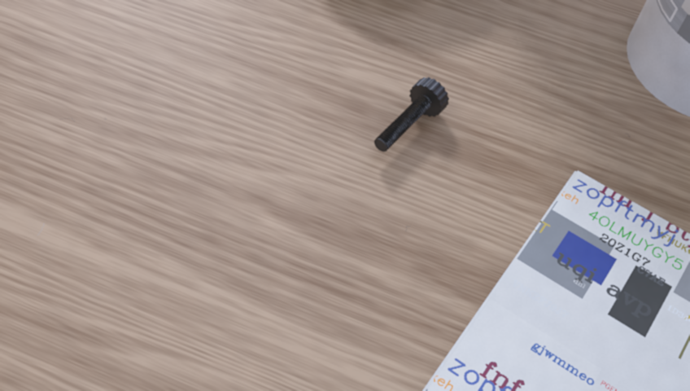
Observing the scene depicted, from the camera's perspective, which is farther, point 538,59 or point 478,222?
point 538,59

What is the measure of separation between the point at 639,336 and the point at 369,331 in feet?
0.361

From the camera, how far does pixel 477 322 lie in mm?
332

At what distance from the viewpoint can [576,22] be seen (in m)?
0.466

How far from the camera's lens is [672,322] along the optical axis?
0.340 metres

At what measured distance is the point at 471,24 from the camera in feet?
1.501

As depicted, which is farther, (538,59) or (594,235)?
(538,59)

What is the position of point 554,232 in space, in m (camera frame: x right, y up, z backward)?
(0.092, -0.016, -0.361)

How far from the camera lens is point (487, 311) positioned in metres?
0.335

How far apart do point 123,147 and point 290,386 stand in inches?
5.58

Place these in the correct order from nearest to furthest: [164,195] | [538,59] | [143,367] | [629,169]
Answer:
[143,367], [164,195], [629,169], [538,59]

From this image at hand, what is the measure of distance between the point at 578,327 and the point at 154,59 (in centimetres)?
24.5

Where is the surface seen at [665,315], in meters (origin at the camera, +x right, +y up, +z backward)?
(0.133, -0.050, -0.342)

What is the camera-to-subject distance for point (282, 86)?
41.7 cm

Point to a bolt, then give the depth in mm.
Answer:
[421, 104], 402 mm

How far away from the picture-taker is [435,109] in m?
0.407

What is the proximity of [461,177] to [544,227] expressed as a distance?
51 mm

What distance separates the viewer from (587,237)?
36.1 cm
